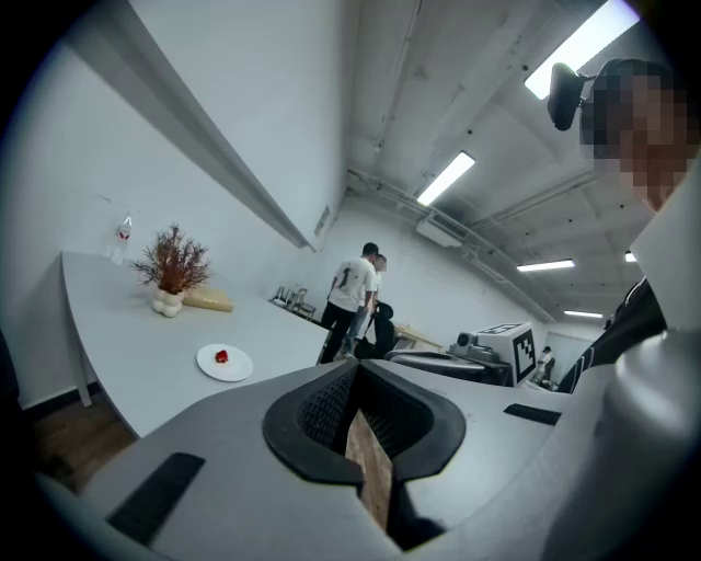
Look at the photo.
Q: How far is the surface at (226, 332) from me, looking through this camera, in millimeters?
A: 487
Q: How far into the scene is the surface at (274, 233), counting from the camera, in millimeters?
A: 1751
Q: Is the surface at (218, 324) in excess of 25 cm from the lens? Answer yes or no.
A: Yes
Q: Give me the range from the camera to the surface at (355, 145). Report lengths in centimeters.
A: 212.5
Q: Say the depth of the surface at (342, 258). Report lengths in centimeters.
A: 347.7
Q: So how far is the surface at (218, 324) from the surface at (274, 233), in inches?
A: 58.5
